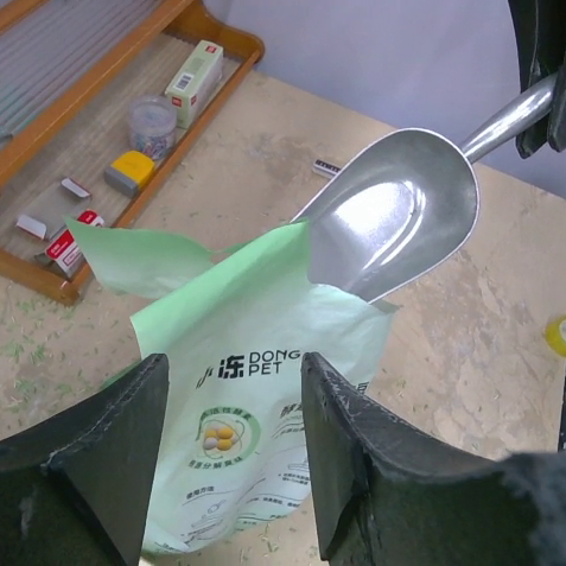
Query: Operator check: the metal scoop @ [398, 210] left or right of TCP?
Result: Confirmed: right.
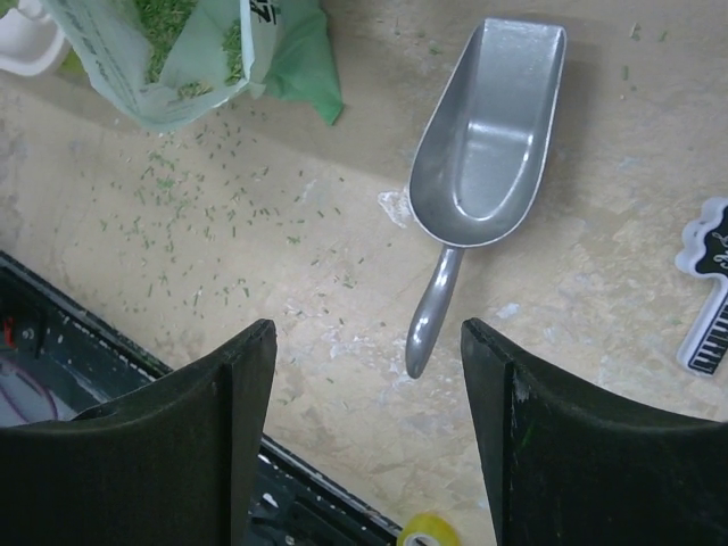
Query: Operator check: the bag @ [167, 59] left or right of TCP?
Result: Confirmed: left.
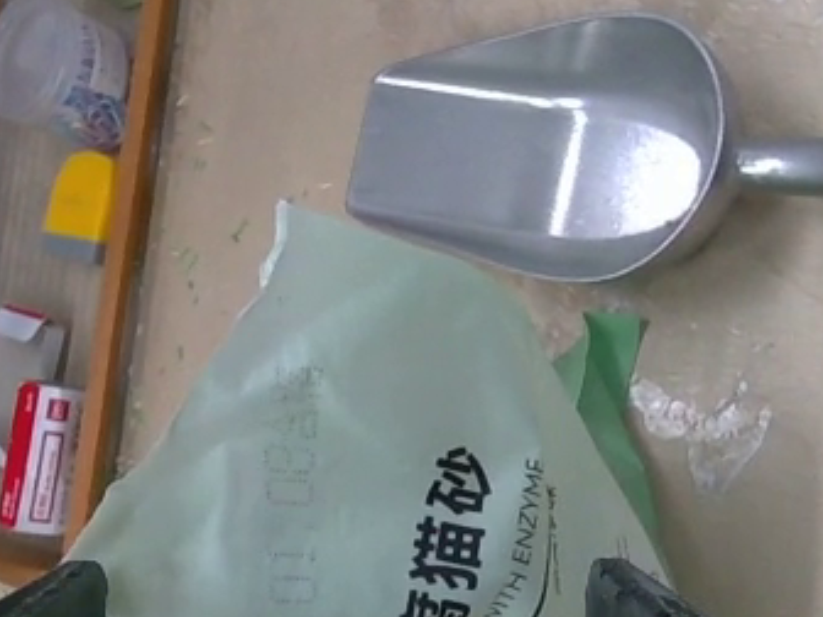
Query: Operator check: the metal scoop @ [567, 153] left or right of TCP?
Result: Confirmed: right.
